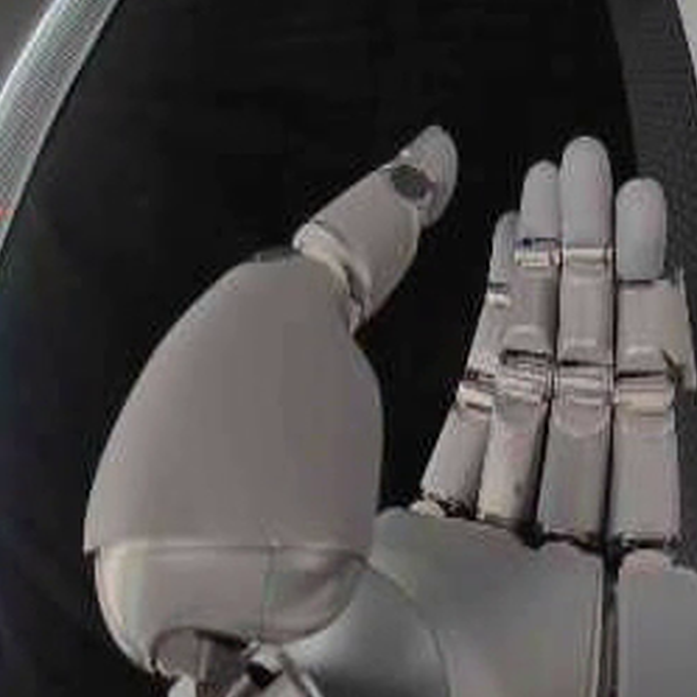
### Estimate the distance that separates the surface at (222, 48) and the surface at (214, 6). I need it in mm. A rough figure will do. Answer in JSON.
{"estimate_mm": 257}

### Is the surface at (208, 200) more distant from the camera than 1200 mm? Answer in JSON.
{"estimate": false}

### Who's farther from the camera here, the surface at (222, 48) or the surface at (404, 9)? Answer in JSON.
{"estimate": "surface at (222, 48)"}

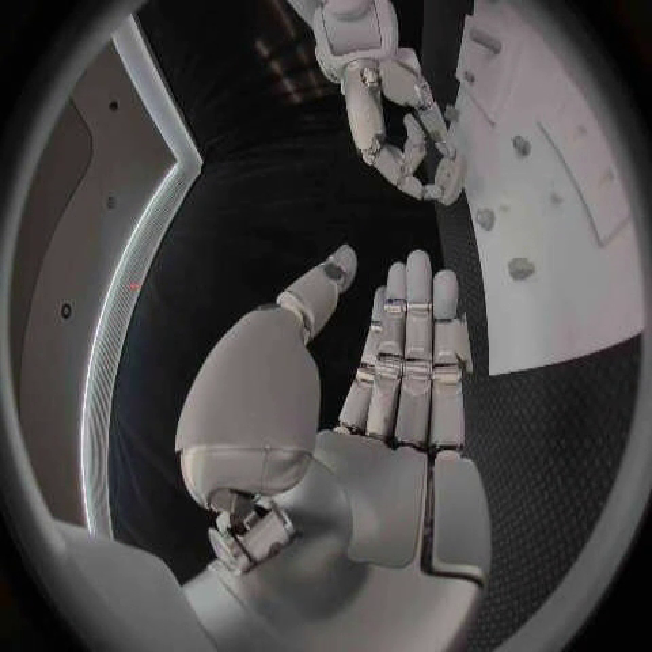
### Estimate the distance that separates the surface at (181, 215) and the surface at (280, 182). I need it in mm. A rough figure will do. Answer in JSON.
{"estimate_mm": 1047}

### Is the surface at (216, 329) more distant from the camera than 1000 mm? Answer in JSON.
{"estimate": false}

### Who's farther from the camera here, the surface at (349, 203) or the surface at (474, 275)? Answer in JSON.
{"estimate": "surface at (349, 203)"}

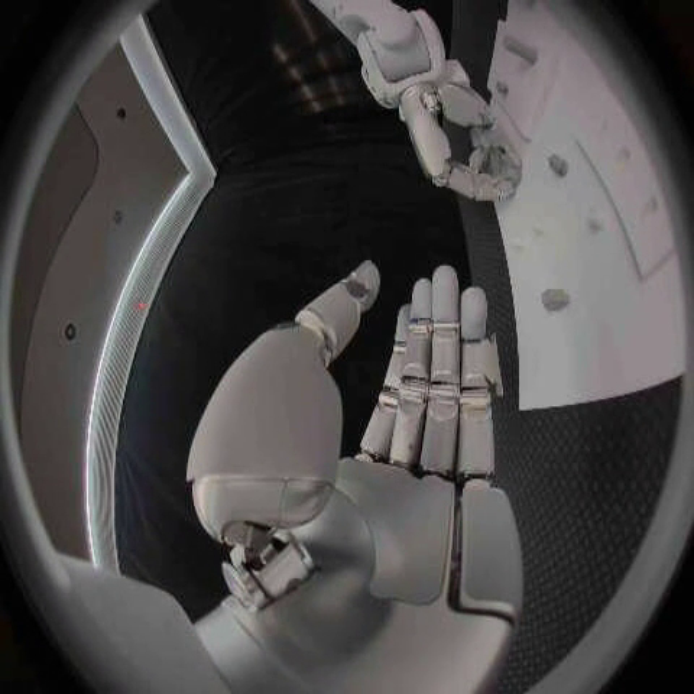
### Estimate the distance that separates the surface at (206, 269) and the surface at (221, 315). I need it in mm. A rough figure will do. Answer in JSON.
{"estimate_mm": 409}

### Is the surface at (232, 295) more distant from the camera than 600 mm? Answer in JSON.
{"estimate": true}

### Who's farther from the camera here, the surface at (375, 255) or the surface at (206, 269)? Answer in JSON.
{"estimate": "surface at (206, 269)"}

